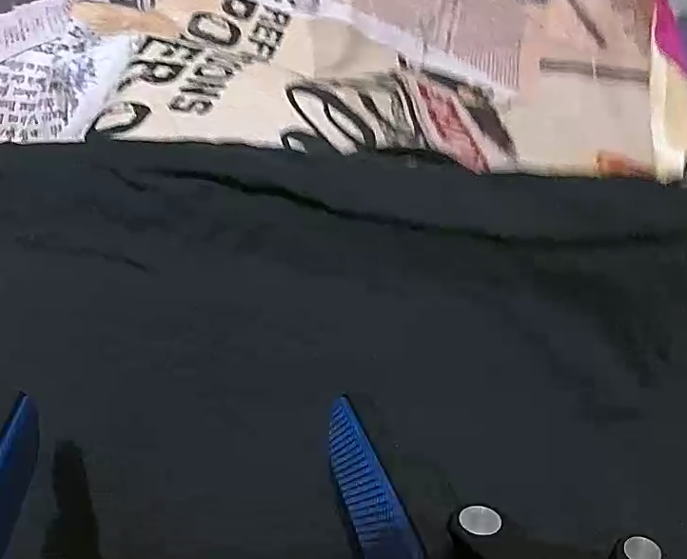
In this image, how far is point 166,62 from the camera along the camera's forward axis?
1.036 feet

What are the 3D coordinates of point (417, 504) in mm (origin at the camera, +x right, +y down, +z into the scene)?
(13, 33, 84)

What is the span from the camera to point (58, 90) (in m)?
0.327

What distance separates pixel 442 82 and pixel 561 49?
0.459ft

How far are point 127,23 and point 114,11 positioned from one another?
0.015m

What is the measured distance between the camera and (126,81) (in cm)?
30.6

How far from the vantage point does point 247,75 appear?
31.8 cm

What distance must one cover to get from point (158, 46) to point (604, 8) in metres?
0.427

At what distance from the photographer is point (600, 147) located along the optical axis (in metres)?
0.452

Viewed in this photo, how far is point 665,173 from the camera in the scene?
46.0 centimetres

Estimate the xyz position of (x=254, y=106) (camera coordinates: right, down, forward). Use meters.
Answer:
(-0.044, -0.090, 0.293)

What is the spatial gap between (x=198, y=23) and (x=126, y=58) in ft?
0.322

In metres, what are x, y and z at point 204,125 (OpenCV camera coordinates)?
(-0.067, -0.077, 0.278)

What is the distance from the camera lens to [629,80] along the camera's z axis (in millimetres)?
494

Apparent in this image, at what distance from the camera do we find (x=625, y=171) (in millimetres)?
443

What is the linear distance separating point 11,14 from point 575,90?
0.477 m

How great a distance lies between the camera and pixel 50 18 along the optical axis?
0.373 m
